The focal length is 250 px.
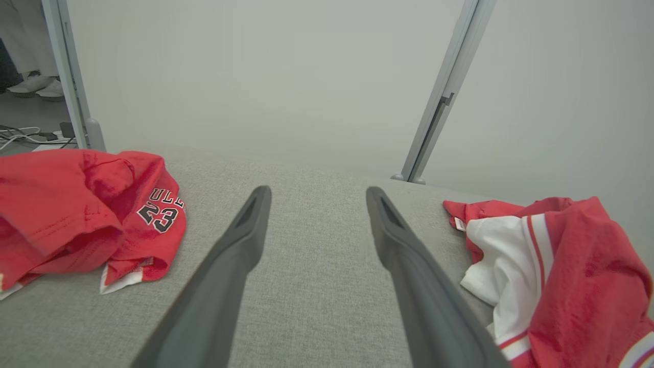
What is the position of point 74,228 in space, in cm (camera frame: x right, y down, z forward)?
(-17.9, 3.7, 17.1)

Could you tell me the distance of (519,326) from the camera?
0.206 metres

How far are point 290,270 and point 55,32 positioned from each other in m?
0.910

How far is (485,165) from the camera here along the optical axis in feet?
2.459

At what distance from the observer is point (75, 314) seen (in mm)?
178

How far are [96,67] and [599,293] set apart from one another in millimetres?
1038

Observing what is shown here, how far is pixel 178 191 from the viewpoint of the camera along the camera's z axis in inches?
12.00

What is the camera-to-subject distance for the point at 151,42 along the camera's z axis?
62.1 cm

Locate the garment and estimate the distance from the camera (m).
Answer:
(562, 271), 0.190 m

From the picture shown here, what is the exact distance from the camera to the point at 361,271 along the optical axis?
0.257m

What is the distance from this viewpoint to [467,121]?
69.0 cm

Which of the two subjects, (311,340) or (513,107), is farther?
(513,107)

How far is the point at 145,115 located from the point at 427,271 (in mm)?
877

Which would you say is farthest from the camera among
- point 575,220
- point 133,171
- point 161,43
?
point 161,43

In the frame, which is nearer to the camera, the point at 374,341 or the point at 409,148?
the point at 374,341

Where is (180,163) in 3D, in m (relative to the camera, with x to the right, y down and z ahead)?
(-0.232, -0.021, 0.395)

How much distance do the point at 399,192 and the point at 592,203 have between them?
247mm

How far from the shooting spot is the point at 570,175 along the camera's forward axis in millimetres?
747
